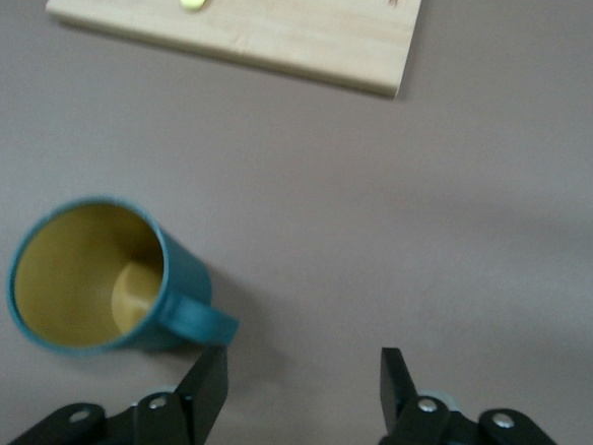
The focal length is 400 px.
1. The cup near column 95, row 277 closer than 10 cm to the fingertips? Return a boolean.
False
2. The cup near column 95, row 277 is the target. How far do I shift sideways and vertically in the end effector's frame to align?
14.7 cm left and 2.1 cm up
